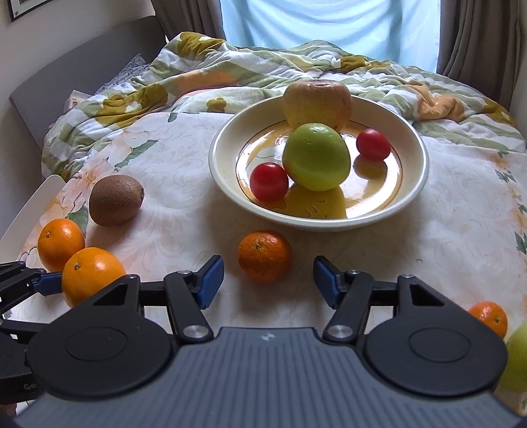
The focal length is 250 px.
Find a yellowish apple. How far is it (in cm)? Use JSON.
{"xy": [318, 104], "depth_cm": 20.7}
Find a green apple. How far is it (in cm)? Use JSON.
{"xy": [316, 157], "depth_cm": 17.2}
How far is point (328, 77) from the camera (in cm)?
84.2
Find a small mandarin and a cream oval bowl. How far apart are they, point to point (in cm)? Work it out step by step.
Small mandarin: pixel (264, 256), depth ≈ 14.7 cm
Cream oval bowl: pixel (418, 184), depth ≈ 15.5 cm
Offset in the image plane ≈ 12.2 cm
Depth offset = 15.5 − 14.7 = 0.8 cm
Total distance = √(offset in the image plane² + depth offset²) = √(12.2² + 0.8²) = 12.2 cm
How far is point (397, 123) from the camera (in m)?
0.218
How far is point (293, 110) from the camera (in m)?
0.223
